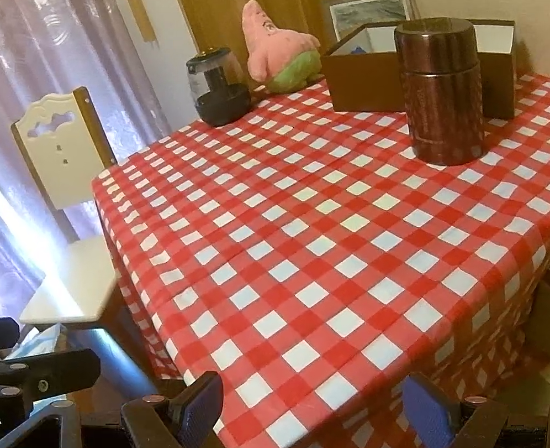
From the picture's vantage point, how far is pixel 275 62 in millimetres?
864

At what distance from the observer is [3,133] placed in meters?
1.400

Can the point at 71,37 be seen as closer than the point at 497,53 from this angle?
No

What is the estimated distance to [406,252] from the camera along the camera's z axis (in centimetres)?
43.1

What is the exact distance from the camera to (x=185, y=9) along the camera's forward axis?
0.850 metres

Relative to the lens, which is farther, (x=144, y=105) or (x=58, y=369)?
(x=144, y=105)

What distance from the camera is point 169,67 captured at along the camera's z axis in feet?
3.994

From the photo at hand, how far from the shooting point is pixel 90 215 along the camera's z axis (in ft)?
5.524

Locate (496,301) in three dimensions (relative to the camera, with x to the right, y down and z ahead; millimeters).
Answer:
(226, 74, 374)

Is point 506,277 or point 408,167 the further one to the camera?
point 408,167

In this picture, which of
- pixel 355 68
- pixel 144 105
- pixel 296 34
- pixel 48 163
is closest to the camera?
pixel 355 68

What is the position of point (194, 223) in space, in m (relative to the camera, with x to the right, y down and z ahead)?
(-0.118, -0.002, 0.604)

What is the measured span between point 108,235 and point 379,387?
0.576 meters

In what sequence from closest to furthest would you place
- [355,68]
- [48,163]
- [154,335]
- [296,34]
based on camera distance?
[355,68] < [296,34] < [154,335] < [48,163]

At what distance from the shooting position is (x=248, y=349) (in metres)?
0.389

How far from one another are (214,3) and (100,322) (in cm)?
87.6

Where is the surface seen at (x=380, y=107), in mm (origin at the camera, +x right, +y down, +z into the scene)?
(185, -215, 712)

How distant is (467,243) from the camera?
41.3cm

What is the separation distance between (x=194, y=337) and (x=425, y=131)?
1.283ft

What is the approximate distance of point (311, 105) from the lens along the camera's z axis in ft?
2.730

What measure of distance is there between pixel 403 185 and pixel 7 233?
5.444 feet

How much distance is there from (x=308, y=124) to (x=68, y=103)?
799 millimetres

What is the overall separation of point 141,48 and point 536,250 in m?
1.476
